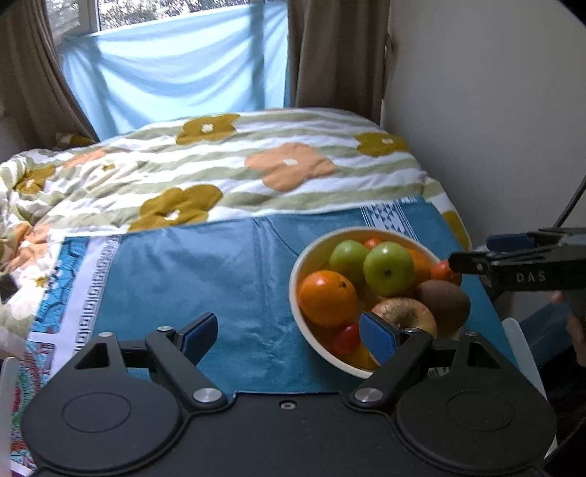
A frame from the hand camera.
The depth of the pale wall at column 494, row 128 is 63.5 centimetres.
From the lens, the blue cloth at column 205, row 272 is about 34.2 centimetres away.
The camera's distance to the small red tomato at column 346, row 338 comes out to 25.0 centimetres.
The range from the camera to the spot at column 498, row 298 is 74.9 centimetres.
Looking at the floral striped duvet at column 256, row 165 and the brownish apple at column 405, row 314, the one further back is the floral striped duvet.
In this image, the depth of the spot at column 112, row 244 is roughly 37.3 centimetres.
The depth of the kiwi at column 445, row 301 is 24.0 centimetres.
